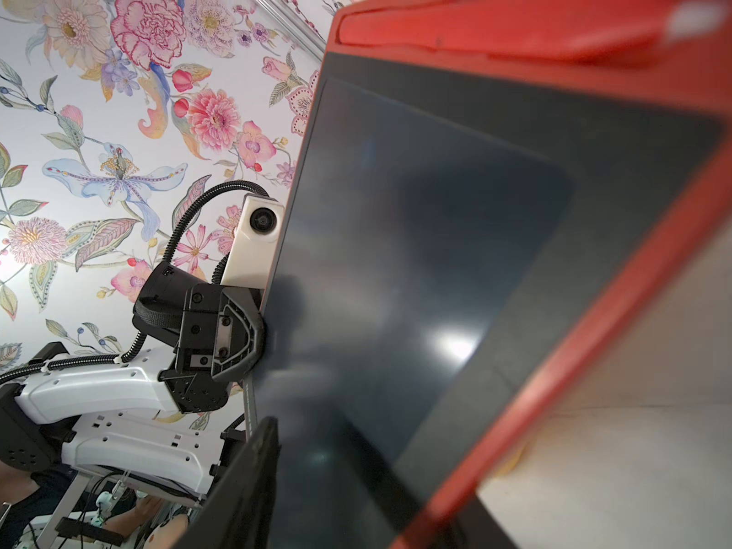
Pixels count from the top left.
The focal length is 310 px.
how much farther pixel (351, 38) is than pixel (436, 514) - 1.5 in.
measured depth of pixel (369, 104) - 3.5 in.
Distance (pixel (369, 104), pixel (559, 524)) - 11.7 in.
pixel (151, 143) camera depth - 25.0 in.
Euclidean pixel (351, 38)–pixel (151, 143) - 29.2 in.
pixel (236, 56) depth from viewpoint - 27.1 in.
pixel (412, 422) distance from lens - 2.7 in.
